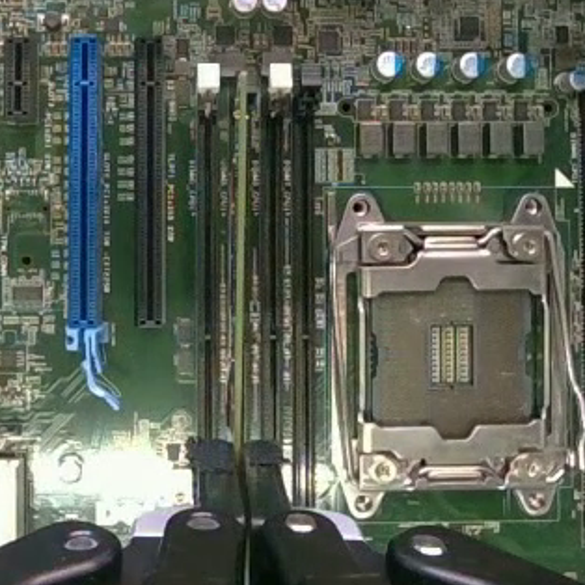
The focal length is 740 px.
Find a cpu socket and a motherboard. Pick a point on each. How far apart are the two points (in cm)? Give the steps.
Cpu socket: pixel (455, 388), depth ~ 23.3 cm
Motherboard: pixel (343, 183), depth ~ 23.7 cm
Difference in the image plane ~ 7.4 cm
Depth difference = 23.7 - 23.3 = 0.4 cm
Straight-line distance = sqrt(difference in the image plane**2 + depth difference**2) = sqrt(7.4**2 + 0.4**2) = 7.4 cm
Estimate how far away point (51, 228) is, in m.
0.235
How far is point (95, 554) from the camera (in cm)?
8.7
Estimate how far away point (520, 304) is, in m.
0.233
